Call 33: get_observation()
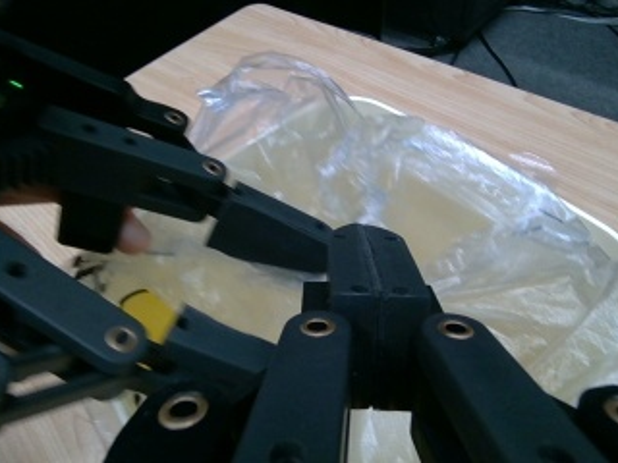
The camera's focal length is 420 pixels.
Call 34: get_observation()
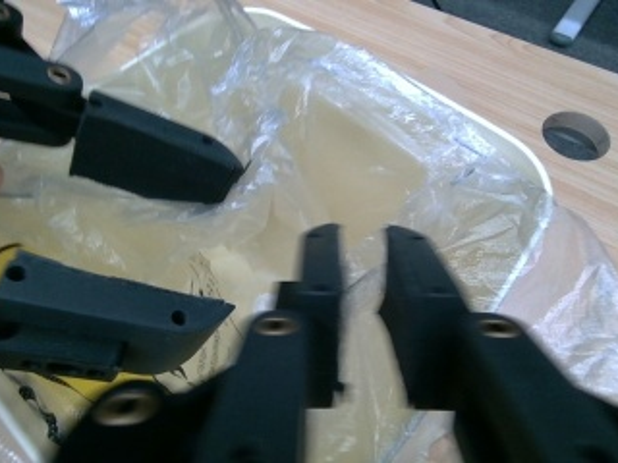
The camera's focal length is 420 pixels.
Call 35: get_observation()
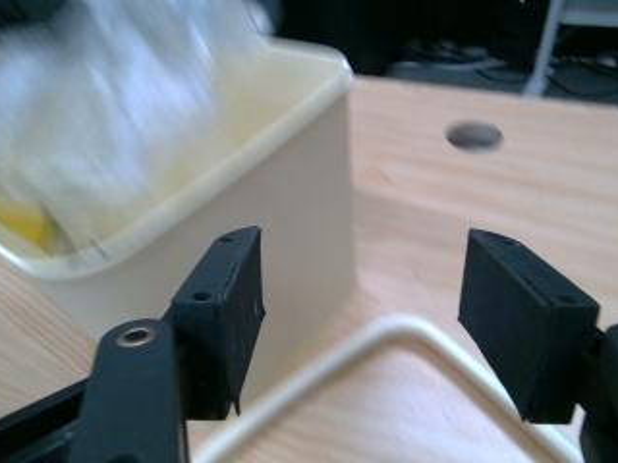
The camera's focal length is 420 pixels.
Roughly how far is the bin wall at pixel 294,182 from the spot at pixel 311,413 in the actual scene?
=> They're about 12.8 centimeters apart.
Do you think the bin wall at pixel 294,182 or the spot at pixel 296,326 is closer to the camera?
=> The bin wall at pixel 294,182, I think.
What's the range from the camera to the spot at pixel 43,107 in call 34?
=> Somewhere near 10.0 centimeters.
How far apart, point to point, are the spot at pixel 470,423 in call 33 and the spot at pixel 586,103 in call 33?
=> Just about 156.6 centimeters.
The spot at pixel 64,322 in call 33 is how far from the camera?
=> Close to 7.0 centimeters.
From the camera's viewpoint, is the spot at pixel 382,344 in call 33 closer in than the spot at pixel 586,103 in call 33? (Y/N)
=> Y.
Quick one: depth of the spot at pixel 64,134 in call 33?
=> Looks like 10.7 centimeters.
